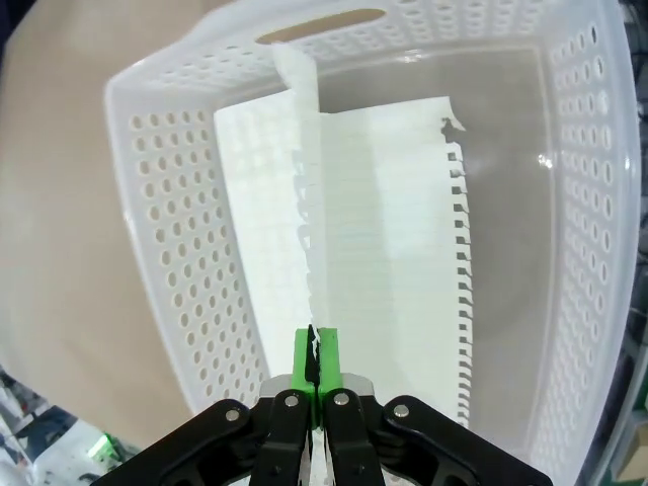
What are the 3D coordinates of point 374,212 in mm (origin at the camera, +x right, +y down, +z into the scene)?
(26, -21, 194)

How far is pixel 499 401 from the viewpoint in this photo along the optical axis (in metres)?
0.202

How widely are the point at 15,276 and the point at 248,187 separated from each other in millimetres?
481

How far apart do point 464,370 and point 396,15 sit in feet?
0.625

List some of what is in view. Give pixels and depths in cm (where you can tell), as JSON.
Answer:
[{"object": "basket", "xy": [172, 252], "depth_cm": 18.4}, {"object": "paper", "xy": [300, 92]}]

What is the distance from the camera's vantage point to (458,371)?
0.672 feet

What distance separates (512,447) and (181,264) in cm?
24.6

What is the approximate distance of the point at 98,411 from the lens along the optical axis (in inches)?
17.22

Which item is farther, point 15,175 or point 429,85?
point 15,175

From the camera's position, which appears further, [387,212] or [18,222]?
[18,222]

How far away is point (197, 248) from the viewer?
7.91 inches

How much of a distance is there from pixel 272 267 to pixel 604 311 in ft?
0.594

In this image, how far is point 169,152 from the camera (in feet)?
0.588

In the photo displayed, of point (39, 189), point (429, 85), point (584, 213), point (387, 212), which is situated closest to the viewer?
point (584, 213)

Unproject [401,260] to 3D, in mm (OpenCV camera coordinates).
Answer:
(41, 4, 197)

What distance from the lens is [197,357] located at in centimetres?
19.7

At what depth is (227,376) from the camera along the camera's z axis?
0.218 meters

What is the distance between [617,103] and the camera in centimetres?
8.1
